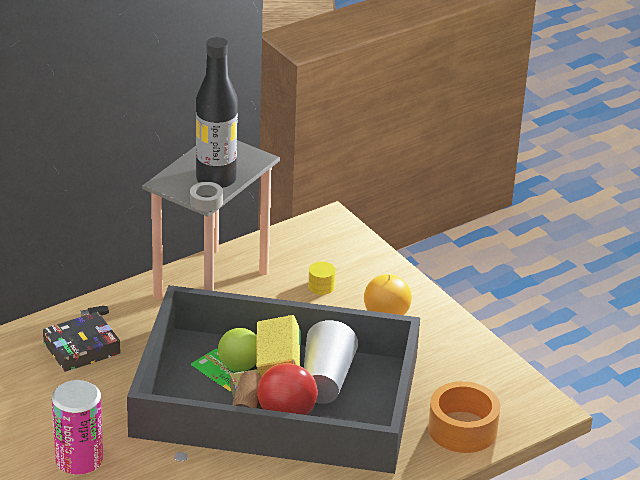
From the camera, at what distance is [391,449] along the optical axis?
2636mm

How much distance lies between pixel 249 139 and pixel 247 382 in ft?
2.469

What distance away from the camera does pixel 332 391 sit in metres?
2.736

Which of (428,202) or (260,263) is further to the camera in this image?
(428,202)

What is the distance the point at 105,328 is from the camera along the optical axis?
285.1 cm

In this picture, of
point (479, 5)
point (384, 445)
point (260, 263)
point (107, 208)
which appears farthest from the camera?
point (479, 5)

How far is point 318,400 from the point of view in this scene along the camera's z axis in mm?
2750

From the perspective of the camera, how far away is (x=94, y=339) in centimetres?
282.9

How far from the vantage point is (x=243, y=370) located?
2804 millimetres

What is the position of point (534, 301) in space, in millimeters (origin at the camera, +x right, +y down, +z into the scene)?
(468, 134, 4177)

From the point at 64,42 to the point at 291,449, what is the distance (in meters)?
0.784

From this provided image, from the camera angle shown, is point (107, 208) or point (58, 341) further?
point (107, 208)

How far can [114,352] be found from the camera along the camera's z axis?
2.840 meters

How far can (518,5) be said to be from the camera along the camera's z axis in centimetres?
412.0

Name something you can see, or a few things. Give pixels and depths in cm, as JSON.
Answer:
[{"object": "cylinder", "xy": [321, 278], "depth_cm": 296.4}]

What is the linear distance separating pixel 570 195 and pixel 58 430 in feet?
7.111

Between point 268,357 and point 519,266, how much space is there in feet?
5.331

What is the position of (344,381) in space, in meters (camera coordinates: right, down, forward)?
(0.036, 0.208, 2.812)
